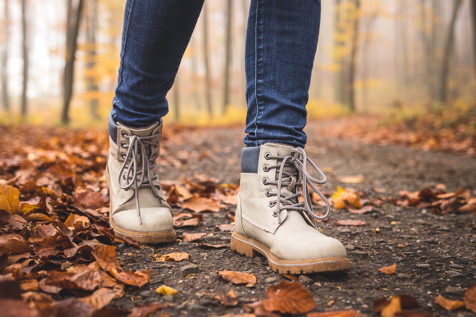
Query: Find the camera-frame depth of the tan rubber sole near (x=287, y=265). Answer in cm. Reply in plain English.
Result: From the viewpoint of this photo, the tan rubber sole near (x=287, y=265) is 60.5 cm away.
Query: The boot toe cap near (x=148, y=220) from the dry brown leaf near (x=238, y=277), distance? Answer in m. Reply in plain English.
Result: Going straight from the boot toe cap near (x=148, y=220) to the dry brown leaf near (x=238, y=277) covers 0.210 m.
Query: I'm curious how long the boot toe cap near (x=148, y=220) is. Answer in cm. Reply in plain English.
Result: The longest side of the boot toe cap near (x=148, y=220) is approximately 10.6 cm.
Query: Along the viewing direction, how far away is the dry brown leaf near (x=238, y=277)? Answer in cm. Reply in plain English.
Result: Seen from the camera, the dry brown leaf near (x=238, y=277) lies at a depth of 59.4 cm.
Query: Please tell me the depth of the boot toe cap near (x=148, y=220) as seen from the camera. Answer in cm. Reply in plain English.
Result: Seen from the camera, the boot toe cap near (x=148, y=220) lies at a depth of 71.9 cm.
